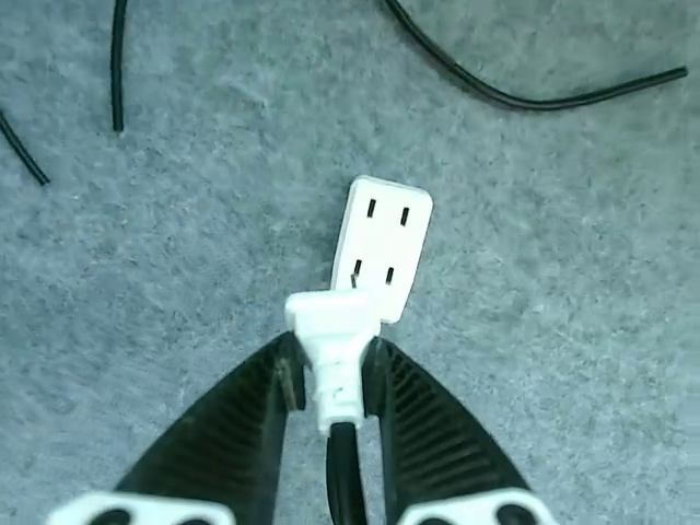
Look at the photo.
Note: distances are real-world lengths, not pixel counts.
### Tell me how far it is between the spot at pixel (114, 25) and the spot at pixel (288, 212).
That's roughly 3 inches.

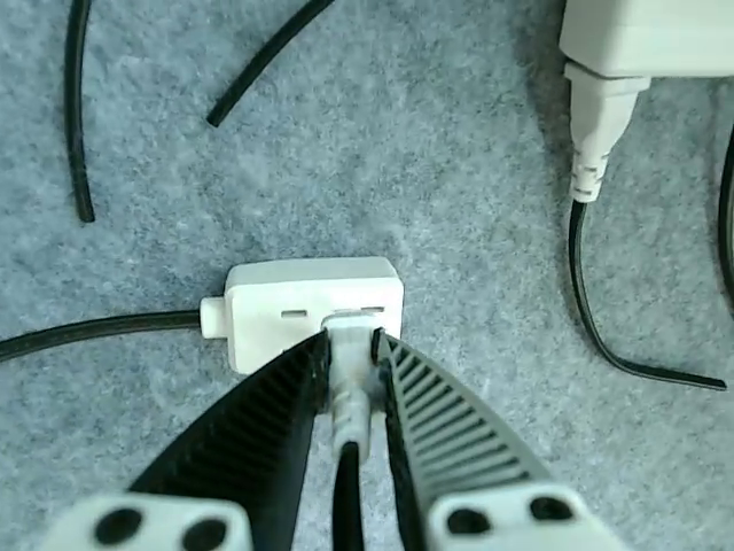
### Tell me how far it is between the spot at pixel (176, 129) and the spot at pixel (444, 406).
That's roughly 4 inches.

